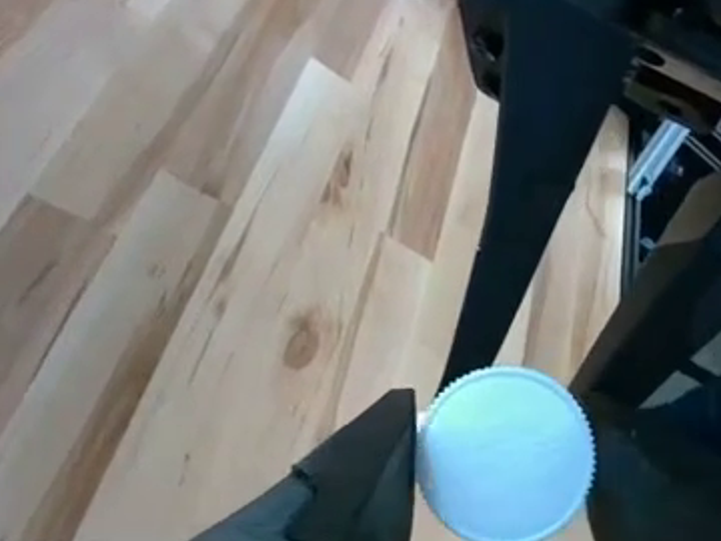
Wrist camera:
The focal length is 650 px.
| depth to pixel column 243, row 305 | 14.4 inches |
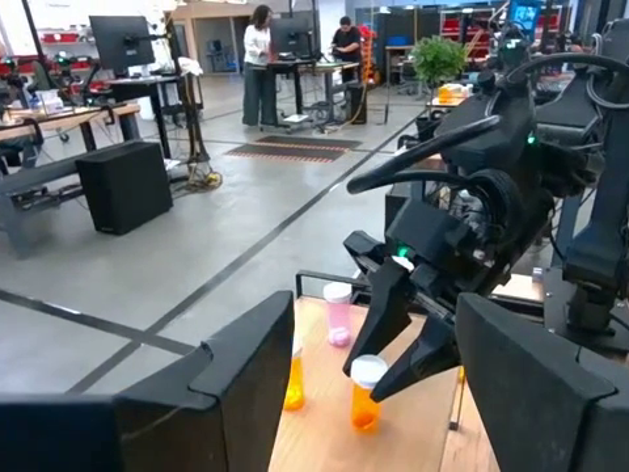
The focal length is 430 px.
| depth to pixel column 282, row 47 | 206.6 inches |
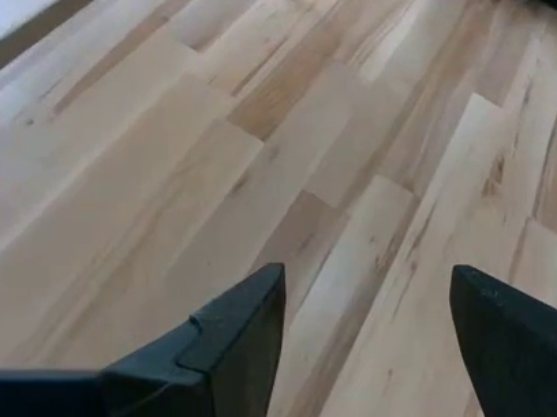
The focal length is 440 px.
| depth to pixel column 382, row 303 | 12.3 inches |
